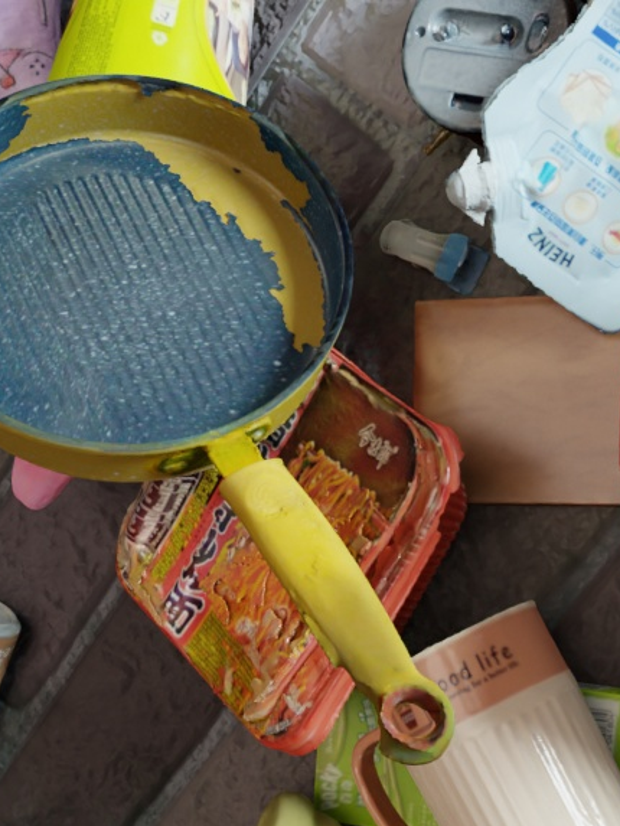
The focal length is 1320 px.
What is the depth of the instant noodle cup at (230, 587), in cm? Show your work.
Edges: (410, 405), (209, 688)
True span ≈ 16.5 cm
Span in the image = √((410 − 209)² + (688 − 405)²) = 347 px
Depth = focal length × true span ÷ span in the image = 1320 × 16.5 ÷ 347 = 62.8 cm
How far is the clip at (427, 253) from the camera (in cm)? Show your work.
Edges: (386, 223), (481, 276)
True span ≈ 5.3 cm
Span in the image = √((481 − 386)² + (276 − 223)²) = 109 px
Depth = focal length × true span ÷ span in the image = 1320 × 5.3 ÷ 109 = 64.2 cm
